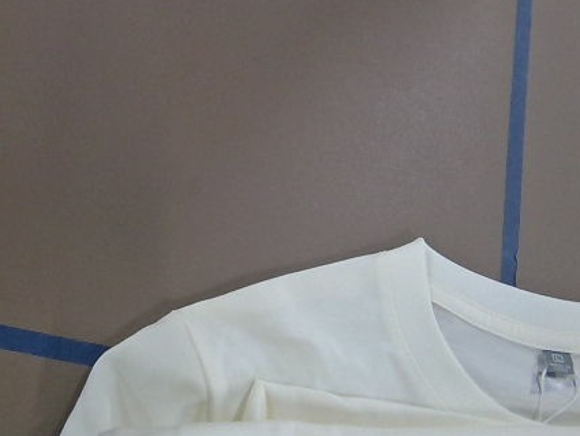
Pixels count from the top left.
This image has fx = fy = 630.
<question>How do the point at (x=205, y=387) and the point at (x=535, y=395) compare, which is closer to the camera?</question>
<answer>The point at (x=205, y=387)</answer>
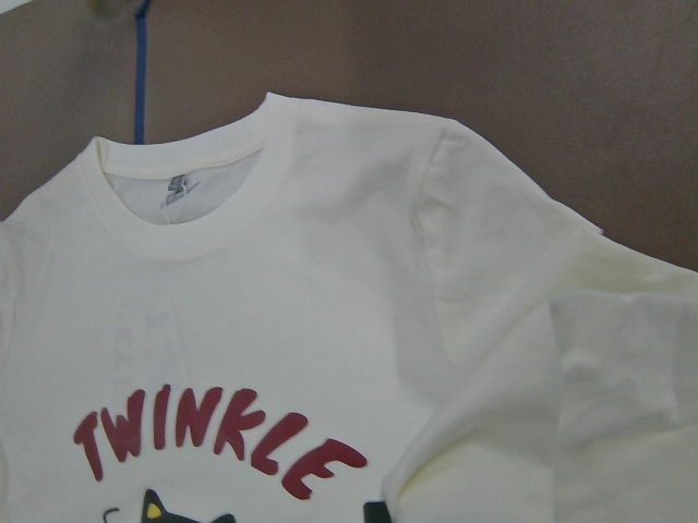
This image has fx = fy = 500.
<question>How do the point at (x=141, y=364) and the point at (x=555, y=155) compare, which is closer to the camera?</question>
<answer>The point at (x=555, y=155)</answer>
